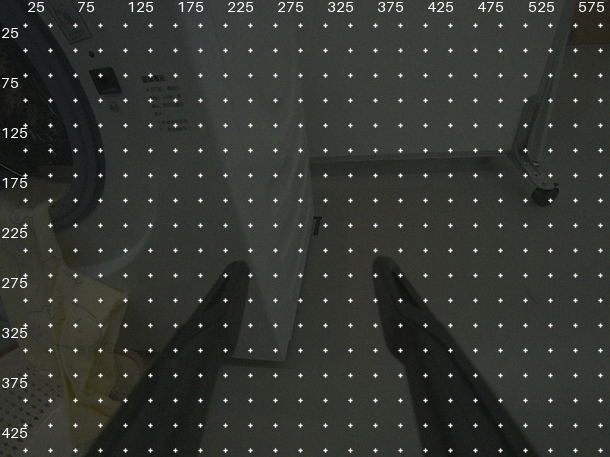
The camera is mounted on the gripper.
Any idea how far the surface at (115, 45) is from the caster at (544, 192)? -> 0.931 m
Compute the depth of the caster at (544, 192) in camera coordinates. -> 0.780 m
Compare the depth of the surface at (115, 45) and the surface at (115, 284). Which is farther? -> the surface at (115, 284)
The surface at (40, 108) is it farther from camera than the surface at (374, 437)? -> yep
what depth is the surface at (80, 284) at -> 0.404 m
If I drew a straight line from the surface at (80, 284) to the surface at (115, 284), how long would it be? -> 0.042 m
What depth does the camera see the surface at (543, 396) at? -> 0.451 m
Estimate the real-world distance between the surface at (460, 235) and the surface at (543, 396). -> 0.377 m
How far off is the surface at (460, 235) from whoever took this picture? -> 0.745 m
